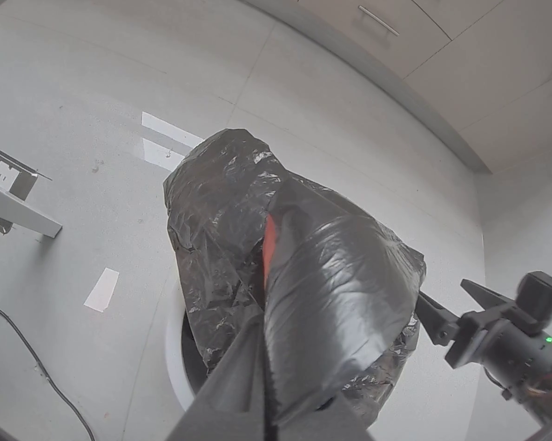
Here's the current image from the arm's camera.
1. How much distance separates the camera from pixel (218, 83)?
~0.498 m
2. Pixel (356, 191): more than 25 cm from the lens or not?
yes
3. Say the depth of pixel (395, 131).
~0.793 m
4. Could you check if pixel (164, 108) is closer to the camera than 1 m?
yes
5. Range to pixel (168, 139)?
~0.420 m
